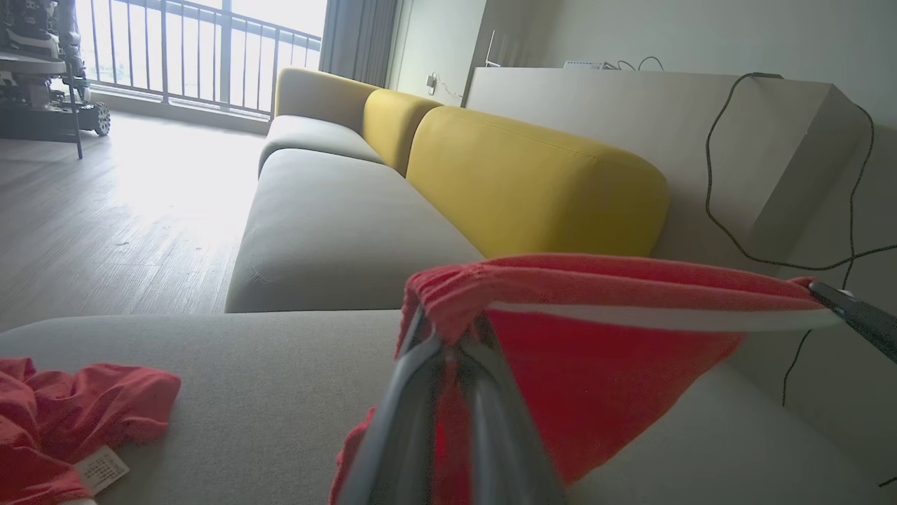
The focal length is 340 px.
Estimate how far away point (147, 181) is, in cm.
165.5
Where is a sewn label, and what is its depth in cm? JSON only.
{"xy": [101, 467], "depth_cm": 22.4}
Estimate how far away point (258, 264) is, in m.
0.61
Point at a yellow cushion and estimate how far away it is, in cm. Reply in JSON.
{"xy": [540, 190], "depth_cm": 79.5}
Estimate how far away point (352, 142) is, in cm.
189.9
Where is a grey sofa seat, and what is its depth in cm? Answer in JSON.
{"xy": [347, 230], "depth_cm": 76.6}
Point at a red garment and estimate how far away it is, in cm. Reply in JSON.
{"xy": [70, 414], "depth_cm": 22.8}
